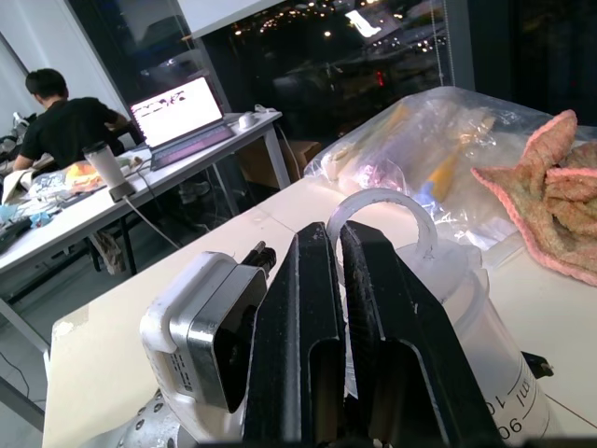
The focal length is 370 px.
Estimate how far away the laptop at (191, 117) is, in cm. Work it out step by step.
Actual size ≈ 33.6 cm
Endpoints: (146, 137), (218, 106)
Size in the image = √((218 - 146)² + (137 - 106)²) = 78 px
Depth = focal length × actual size / size in the image = 370 × 33.6 / 78 = 159.4 cm
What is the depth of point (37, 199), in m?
1.47
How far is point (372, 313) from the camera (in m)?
0.07
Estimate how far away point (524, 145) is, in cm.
51.2
